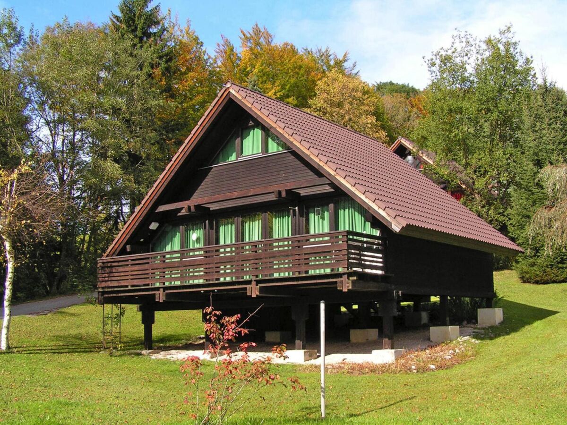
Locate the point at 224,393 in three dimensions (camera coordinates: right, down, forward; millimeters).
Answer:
(-926, 2846, 10086)

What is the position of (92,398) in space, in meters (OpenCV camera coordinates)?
(-3.98, 3.88, 13.38)

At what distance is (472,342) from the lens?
1895cm

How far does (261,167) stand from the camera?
2028 cm

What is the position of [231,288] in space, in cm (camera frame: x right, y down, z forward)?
(-147, 216, 1823)

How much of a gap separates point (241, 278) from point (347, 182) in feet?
13.9

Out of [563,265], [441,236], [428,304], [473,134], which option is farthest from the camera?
[473,134]

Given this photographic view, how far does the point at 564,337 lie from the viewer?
59.2 feet

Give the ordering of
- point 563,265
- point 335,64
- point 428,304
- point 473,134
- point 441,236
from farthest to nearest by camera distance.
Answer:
point 335,64 > point 473,134 > point 563,265 > point 428,304 > point 441,236

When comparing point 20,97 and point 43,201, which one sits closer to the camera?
point 43,201

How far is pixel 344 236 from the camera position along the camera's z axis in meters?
16.2

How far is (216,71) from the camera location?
44.4 m

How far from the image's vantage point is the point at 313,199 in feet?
63.4

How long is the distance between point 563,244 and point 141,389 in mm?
19226

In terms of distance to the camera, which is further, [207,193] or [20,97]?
[20,97]

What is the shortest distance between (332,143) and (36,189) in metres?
10.2

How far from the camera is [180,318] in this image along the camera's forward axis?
29.1 meters

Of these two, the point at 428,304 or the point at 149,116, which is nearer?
the point at 428,304

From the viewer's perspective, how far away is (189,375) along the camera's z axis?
53.6 ft

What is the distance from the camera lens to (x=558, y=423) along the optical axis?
9883 millimetres

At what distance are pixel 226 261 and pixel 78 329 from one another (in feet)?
35.0

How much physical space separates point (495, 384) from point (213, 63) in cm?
3661

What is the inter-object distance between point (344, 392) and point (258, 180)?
868 centimetres
